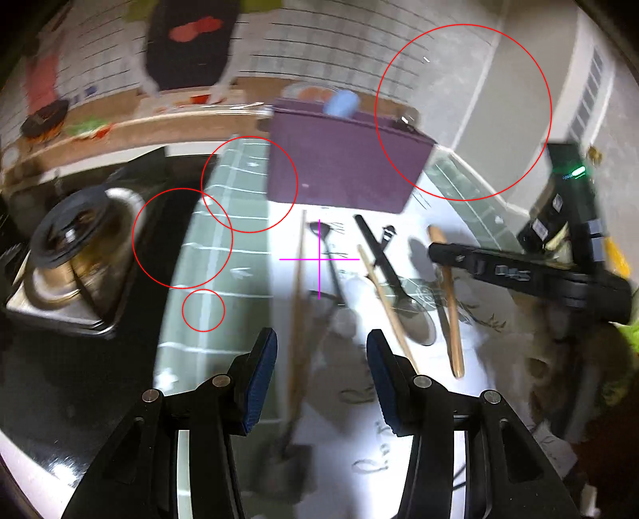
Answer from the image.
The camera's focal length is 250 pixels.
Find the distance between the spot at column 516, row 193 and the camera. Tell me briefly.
Approximately 31.2 centimetres.

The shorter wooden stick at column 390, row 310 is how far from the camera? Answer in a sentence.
Its depth is about 20.4 centimetres.

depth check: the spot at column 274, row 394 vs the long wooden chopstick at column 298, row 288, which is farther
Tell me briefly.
Farther: the long wooden chopstick at column 298, row 288

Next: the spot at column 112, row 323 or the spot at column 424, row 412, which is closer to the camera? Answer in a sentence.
The spot at column 424, row 412 is in front.

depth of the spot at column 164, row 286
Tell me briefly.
About 16.8 centimetres from the camera.

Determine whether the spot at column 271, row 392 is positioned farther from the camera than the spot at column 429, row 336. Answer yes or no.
No

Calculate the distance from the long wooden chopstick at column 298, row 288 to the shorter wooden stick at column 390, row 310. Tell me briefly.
About 8.1 centimetres, straight-line.

